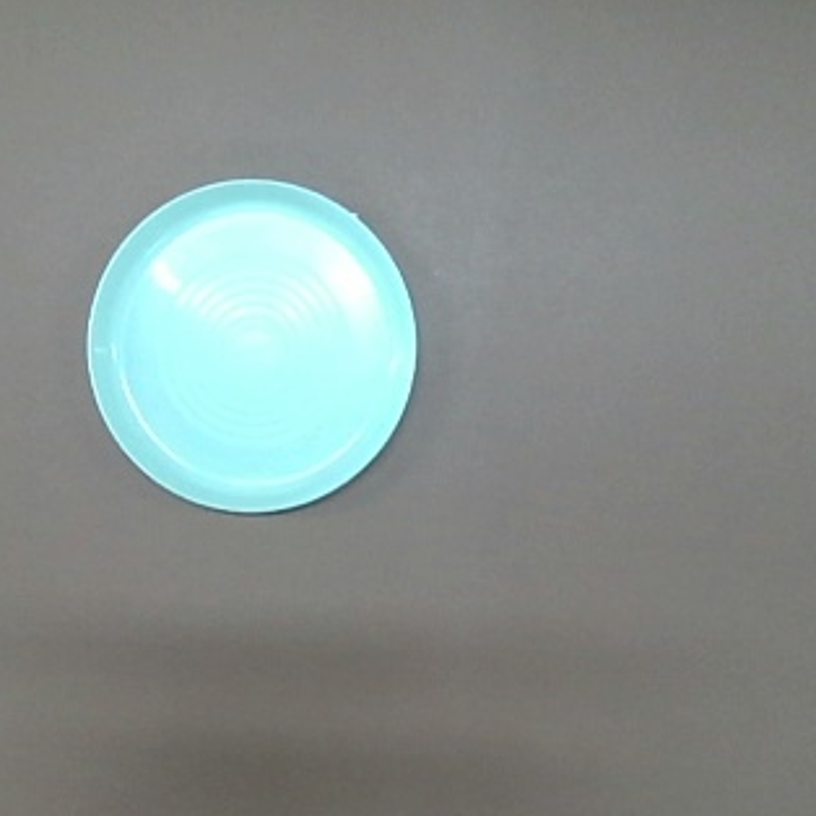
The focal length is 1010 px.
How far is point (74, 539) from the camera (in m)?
0.593
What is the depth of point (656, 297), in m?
0.558
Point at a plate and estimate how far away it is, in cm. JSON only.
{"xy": [253, 339], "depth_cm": 57.4}
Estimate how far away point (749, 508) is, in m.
0.566
